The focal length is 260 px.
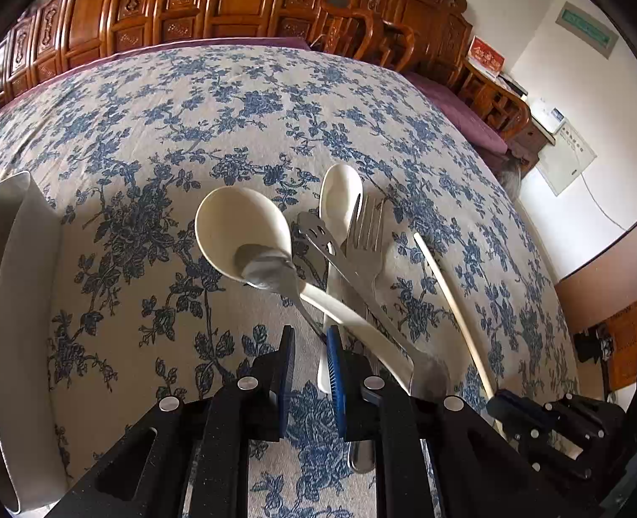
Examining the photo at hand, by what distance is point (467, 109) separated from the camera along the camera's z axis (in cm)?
88.4

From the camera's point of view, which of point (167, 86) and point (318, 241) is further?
point (167, 86)

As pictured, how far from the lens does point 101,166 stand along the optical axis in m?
0.156

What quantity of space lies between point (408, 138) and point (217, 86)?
0.825 feet

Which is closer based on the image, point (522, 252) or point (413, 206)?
point (413, 206)

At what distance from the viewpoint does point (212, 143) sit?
19.7 centimetres

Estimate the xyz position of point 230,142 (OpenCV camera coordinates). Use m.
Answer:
(-0.077, -0.104, 0.203)

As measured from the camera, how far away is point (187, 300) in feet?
0.428

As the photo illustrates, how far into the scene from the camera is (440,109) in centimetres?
68.2

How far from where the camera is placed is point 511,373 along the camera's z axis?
0.540ft

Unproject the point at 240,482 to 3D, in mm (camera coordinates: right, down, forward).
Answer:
(-17, 49, 39)

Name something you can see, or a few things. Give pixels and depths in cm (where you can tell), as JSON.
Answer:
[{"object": "metal fork", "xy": [366, 236], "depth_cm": 18.7}, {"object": "white tray", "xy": [19, 278]}, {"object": "small metal spoon", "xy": [267, 269], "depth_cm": 13.9}, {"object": "cream ladle spoon", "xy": [242, 231], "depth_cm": 14.2}]

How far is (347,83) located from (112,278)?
1.336 ft

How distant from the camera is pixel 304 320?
0.144 meters

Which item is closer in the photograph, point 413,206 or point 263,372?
point 263,372

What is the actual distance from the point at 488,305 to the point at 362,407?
7.26 inches

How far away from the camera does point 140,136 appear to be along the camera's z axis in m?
0.183
